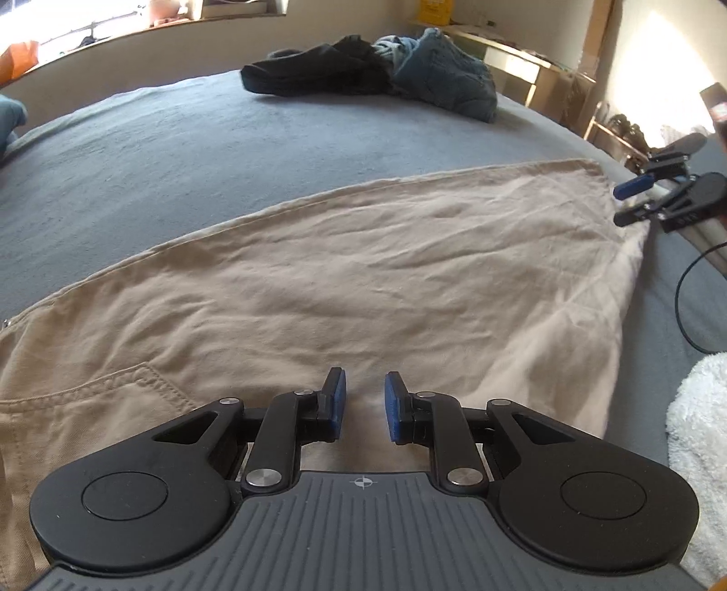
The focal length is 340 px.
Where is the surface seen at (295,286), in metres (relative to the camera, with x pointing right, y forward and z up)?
(-0.042, 0.202, 0.008)

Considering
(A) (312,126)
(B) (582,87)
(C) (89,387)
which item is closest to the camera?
(C) (89,387)

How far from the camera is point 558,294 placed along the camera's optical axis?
238 millimetres

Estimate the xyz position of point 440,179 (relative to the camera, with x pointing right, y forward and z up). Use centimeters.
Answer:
(7.4, 31.8, 11.8)

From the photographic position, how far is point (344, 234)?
24.2 cm

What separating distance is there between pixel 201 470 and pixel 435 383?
0.136 meters

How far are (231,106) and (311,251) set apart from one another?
1.226ft

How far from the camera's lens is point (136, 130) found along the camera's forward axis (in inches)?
14.19

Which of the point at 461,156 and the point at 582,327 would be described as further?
the point at 461,156

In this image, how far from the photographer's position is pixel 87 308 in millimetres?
163

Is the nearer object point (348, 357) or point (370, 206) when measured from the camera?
point (348, 357)

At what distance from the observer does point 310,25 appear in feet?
3.864

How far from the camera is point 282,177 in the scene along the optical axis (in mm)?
298

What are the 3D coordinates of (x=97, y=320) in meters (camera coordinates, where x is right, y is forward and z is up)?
(-0.163, 0.160, -0.013)

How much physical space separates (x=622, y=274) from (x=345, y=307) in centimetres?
28.0

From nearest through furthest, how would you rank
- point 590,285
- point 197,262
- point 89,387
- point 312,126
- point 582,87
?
point 89,387 → point 197,262 → point 590,285 → point 312,126 → point 582,87

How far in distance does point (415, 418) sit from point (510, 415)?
0.093ft

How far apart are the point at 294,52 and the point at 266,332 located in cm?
60.2

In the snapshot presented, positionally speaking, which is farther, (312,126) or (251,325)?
(312,126)

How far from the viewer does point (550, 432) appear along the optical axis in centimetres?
7.6

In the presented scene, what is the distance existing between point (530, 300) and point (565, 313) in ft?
0.097

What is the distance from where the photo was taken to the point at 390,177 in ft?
1.069

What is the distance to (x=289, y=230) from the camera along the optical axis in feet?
0.776
